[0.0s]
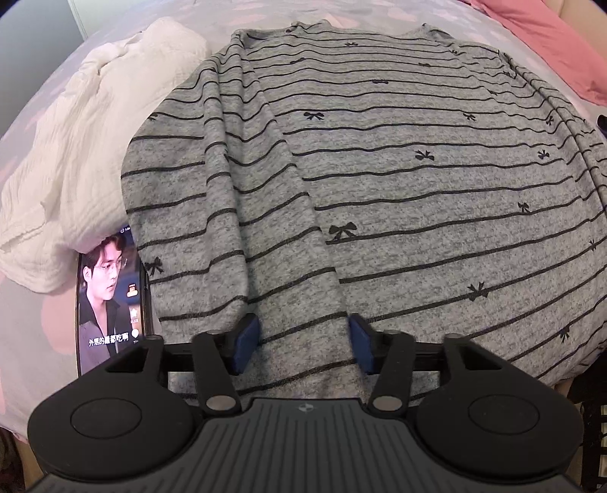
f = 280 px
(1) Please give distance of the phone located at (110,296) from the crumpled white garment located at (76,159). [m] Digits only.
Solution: 0.145
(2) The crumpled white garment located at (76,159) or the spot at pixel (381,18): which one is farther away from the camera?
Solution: spot at pixel (381,18)
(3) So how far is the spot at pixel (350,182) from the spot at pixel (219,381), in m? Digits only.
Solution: 0.176
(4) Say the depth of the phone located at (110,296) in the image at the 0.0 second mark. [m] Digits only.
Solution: 0.176
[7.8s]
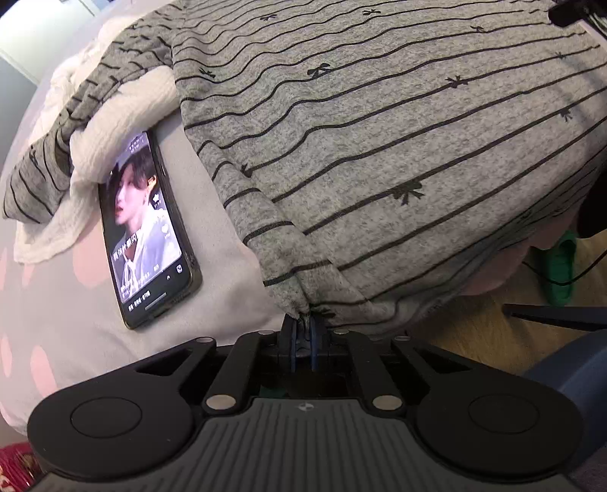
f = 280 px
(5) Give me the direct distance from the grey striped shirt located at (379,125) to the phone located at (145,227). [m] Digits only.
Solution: 0.176
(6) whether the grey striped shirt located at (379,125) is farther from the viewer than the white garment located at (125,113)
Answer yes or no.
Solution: no
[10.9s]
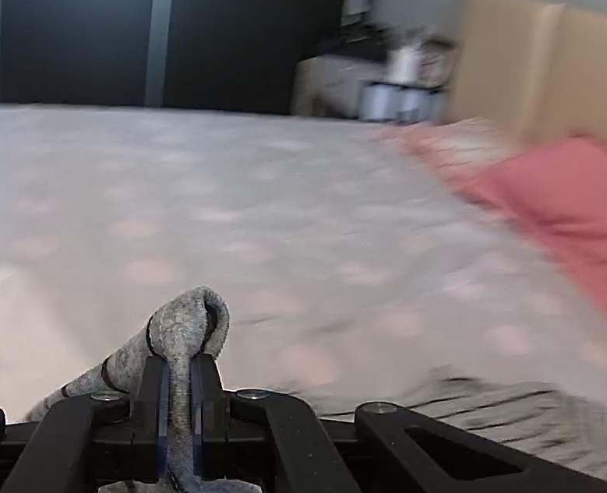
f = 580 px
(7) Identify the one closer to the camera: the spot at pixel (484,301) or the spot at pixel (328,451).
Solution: spot at pixel (328,451)
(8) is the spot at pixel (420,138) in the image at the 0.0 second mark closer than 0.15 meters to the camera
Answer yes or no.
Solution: no
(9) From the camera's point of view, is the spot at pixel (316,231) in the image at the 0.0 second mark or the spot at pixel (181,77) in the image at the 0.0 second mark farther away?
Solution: spot at pixel (181,77) in the image at the 0.0 second mark
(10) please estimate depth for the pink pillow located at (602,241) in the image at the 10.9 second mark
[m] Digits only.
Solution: 1.072
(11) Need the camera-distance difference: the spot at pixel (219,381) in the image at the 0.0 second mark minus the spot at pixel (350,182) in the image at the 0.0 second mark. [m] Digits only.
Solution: -0.140
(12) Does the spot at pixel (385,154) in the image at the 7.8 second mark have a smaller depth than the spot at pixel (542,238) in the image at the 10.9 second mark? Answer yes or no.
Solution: yes
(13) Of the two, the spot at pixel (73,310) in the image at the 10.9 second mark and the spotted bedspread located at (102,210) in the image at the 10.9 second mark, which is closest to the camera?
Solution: spot at pixel (73,310) in the image at the 10.9 second mark
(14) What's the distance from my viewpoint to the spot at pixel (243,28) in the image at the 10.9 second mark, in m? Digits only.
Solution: 2.454
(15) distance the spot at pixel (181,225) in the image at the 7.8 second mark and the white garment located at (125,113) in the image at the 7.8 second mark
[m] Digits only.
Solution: 0.130
